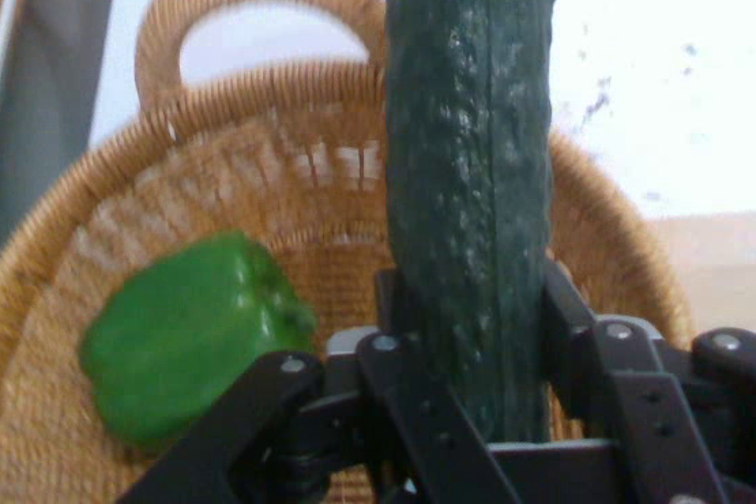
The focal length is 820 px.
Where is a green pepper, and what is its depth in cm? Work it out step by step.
Position in the image: (194, 338)
Edge pixels: (94, 399), (282, 272)
Size in pixels = √((282 − 94)² + (399 − 272)²) = 227 px
Real size ≈ 8.6 cm
Depth = focal length × real size ÷ size in pixels = 820 × 8.6 ÷ 227 = 31.1 cm
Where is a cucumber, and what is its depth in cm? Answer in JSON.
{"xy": [473, 121], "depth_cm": 14.7}
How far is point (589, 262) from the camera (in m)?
0.294
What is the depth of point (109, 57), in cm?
45.1
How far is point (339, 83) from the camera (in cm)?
33.3
